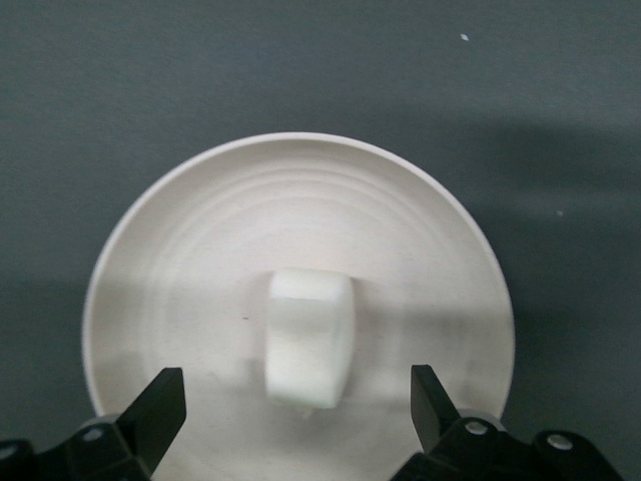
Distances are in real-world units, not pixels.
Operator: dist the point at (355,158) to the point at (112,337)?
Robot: Close to 14.4 centimetres.
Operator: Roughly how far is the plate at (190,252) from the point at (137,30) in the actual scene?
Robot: My estimate is 11.4 centimetres.
